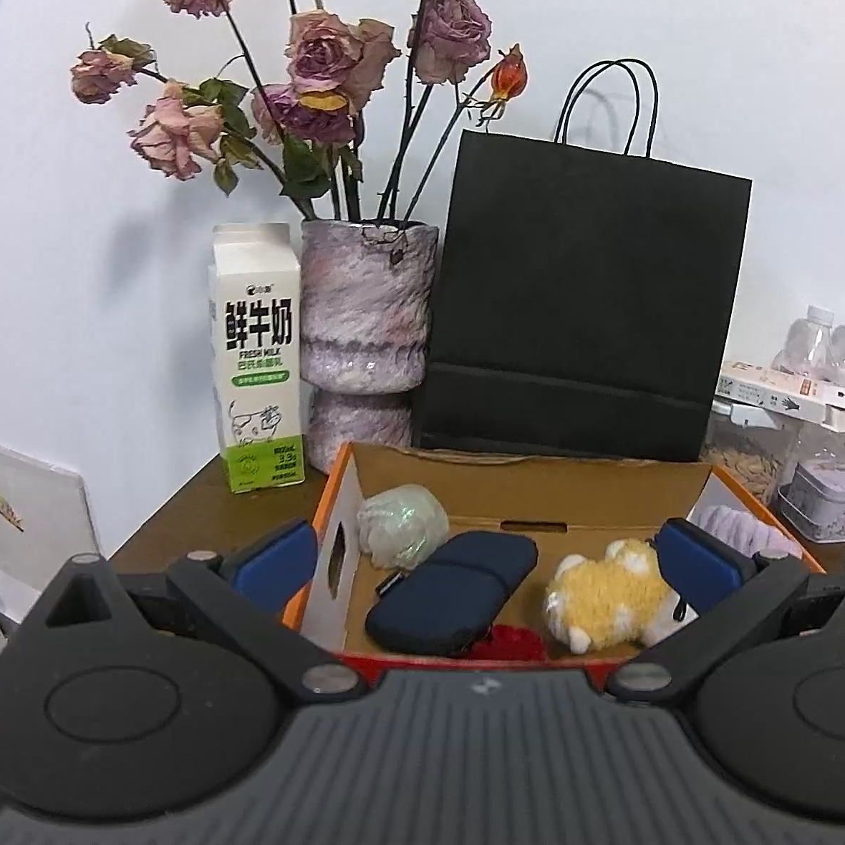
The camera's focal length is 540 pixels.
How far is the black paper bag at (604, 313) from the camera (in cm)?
45.7
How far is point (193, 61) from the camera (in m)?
0.469
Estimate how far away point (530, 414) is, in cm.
46.2
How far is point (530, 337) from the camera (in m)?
0.445
